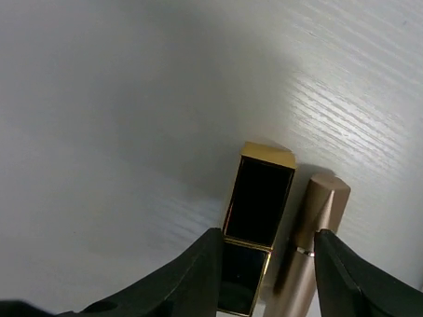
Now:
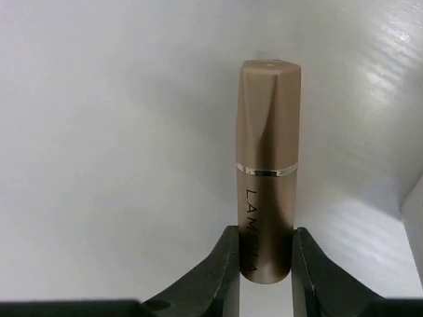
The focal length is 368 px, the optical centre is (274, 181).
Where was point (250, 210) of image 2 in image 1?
moved
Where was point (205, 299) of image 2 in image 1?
on the gripper
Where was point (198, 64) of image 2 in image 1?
hidden
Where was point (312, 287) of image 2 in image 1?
on the gripper
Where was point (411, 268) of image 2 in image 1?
out of view
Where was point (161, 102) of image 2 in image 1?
hidden
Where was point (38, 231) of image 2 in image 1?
out of view
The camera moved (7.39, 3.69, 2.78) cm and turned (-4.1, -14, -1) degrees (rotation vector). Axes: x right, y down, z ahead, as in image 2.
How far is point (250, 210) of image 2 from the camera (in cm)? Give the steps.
Match in image 1: it moved, so can't triangulate
Depth by eye: about 12.8 cm
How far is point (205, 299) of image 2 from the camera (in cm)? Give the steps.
Match in image 1: it moves with the camera, so can't triangulate
Depth by eye: about 7.8 cm
